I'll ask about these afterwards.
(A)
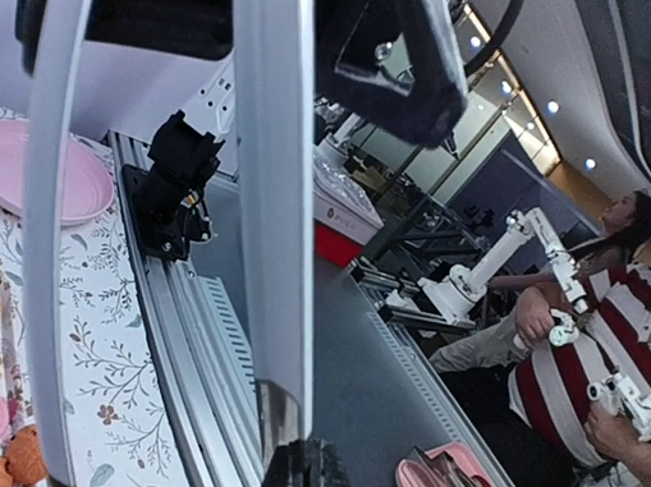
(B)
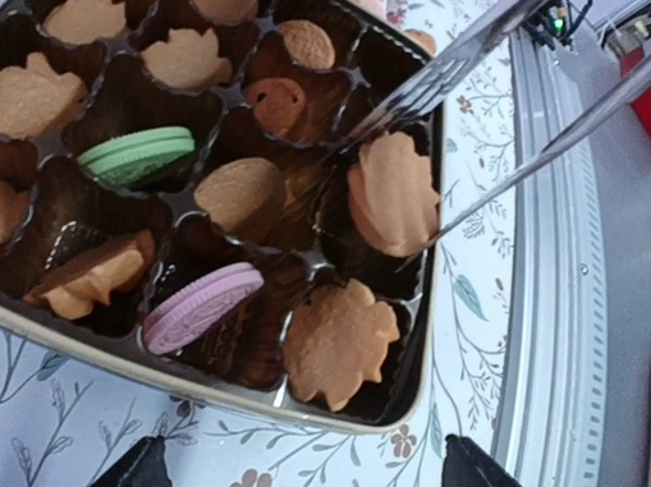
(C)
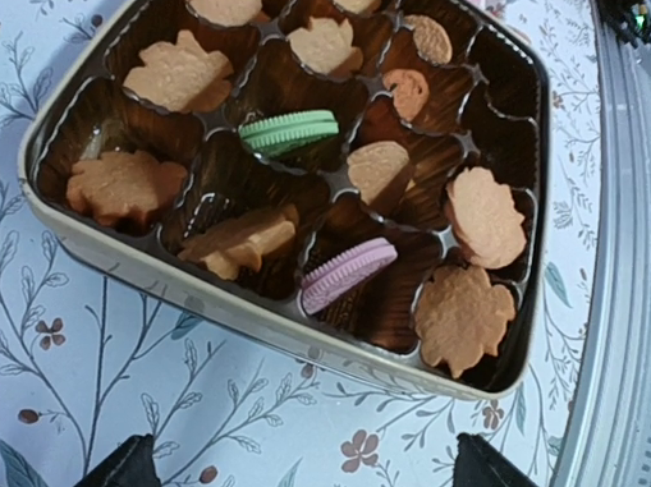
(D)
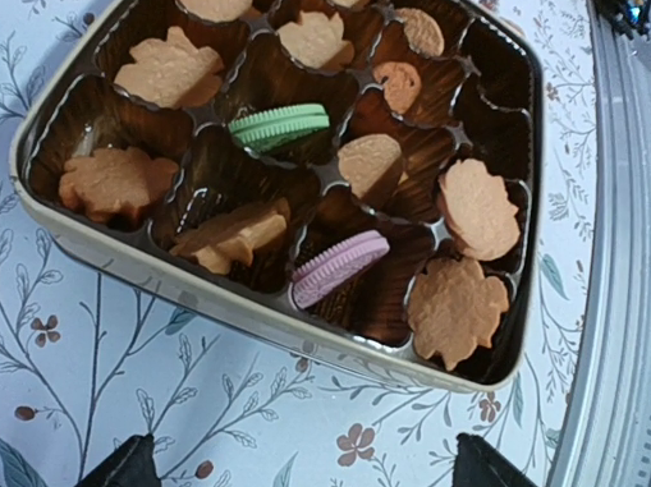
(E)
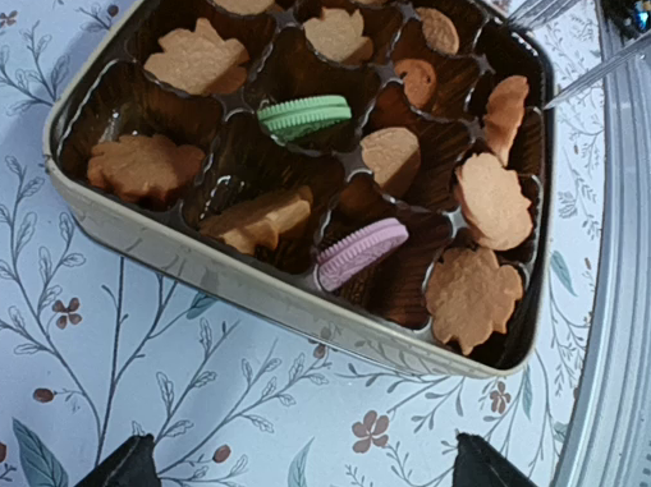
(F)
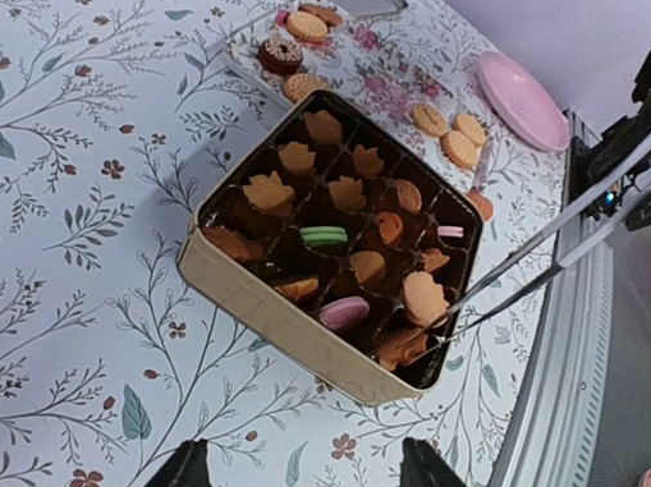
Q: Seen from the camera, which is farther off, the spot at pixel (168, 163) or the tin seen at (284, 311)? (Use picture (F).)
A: I'd go with the spot at pixel (168, 163).
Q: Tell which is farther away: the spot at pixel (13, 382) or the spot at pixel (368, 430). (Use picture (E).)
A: The spot at pixel (368, 430) is farther.
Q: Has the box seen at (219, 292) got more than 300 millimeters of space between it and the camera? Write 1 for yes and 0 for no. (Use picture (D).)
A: 0
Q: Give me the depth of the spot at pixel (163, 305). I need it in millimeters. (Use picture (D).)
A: The depth is 156 millimeters.
